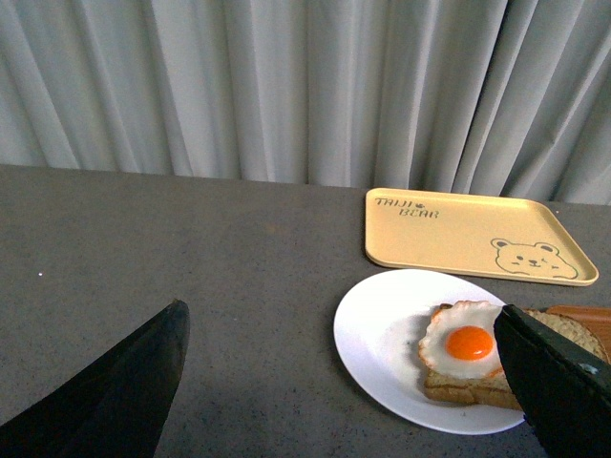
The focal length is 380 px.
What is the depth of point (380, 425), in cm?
32.3
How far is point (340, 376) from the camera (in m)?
0.366
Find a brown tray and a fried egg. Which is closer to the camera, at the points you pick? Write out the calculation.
Brown tray: at (497, 238), depth ≈ 57.9 cm
Fried egg: at (456, 347), depth ≈ 35.4 cm
Depths: 35.4 < 57.9
Closer to the camera: fried egg
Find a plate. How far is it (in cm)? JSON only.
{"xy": [383, 315], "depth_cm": 42.6}
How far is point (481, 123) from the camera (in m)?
0.613
